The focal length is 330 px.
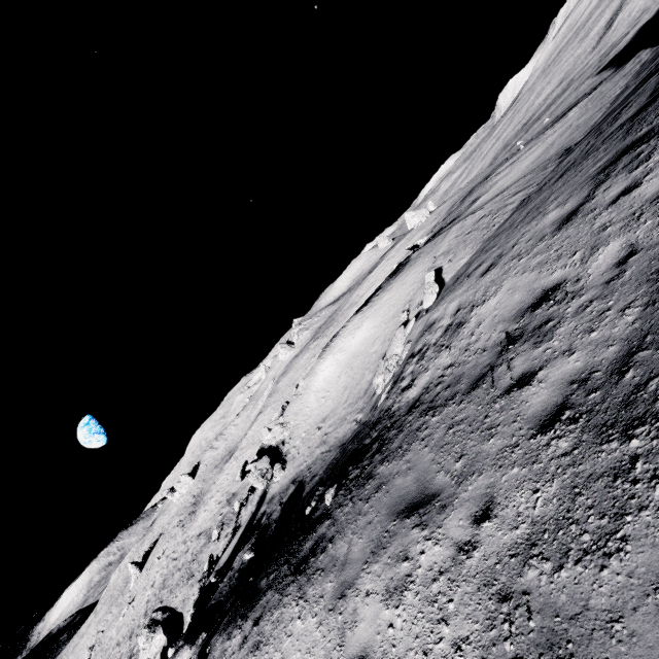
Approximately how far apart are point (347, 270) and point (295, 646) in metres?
73.7

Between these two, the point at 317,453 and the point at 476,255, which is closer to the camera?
the point at 476,255

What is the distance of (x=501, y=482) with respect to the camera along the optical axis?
3.79 m

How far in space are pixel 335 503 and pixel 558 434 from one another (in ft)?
18.1

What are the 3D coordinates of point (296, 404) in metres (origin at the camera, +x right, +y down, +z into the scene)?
(-2.18, 4.86, 21.47)

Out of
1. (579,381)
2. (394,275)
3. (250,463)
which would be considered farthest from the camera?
(394,275)

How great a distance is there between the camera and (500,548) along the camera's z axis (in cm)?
328

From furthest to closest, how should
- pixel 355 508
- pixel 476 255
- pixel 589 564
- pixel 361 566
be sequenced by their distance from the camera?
pixel 476 255
pixel 355 508
pixel 361 566
pixel 589 564

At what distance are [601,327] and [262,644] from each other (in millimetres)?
7604

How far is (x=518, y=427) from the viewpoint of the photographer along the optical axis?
4195mm

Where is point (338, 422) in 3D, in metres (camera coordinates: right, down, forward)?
(0.40, 4.27, 15.10)

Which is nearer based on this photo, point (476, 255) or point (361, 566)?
point (361, 566)

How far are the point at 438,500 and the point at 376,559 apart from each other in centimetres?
129

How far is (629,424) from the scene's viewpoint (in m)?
2.88

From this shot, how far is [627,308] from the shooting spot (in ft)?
13.1

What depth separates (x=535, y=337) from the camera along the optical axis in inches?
209

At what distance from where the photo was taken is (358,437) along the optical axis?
10.5 metres

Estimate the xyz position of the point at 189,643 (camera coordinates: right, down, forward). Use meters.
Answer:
(-3.34, 7.52, 7.90)

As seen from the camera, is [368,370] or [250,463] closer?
[368,370]

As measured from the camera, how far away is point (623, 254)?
4.78m

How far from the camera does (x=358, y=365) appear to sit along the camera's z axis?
1658cm

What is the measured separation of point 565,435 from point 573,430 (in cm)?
8

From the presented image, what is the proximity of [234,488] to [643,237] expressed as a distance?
3844cm
